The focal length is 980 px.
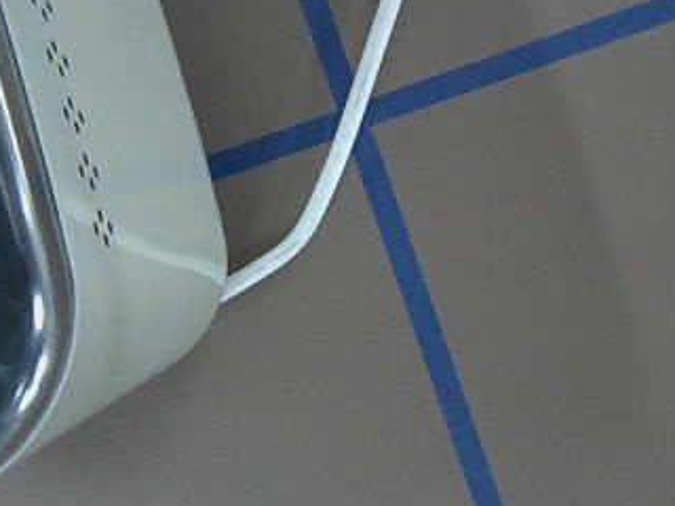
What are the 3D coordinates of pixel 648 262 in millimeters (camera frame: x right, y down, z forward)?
(116, 4, 357)

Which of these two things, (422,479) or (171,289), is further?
(422,479)

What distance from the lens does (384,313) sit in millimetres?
367

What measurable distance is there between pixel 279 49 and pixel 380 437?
0.493 ft

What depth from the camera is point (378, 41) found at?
351 millimetres

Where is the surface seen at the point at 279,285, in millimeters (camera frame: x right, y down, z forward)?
(-22, 12, 371)

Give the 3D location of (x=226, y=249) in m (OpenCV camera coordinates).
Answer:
(-0.039, -0.001, 0.352)

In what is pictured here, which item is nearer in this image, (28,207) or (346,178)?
(28,207)

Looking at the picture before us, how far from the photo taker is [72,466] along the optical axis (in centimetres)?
38.2

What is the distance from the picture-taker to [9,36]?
0.658 feet

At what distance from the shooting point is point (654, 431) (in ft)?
1.184

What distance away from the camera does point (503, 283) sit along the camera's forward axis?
1.190ft

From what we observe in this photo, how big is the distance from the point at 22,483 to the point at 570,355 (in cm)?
21.3

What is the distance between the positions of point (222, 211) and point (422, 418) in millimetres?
108

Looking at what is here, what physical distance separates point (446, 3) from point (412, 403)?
0.150 m

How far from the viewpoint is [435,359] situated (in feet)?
1.203

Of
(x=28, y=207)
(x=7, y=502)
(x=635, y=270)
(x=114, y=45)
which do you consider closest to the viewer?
(x=28, y=207)

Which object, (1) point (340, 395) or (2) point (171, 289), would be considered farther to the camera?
(1) point (340, 395)

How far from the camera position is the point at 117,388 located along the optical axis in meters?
0.276

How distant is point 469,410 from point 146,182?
0.160 meters

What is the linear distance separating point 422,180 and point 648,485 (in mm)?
143

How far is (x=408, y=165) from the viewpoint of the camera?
1.191ft

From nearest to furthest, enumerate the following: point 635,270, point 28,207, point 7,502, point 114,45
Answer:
1. point 28,207
2. point 114,45
3. point 635,270
4. point 7,502
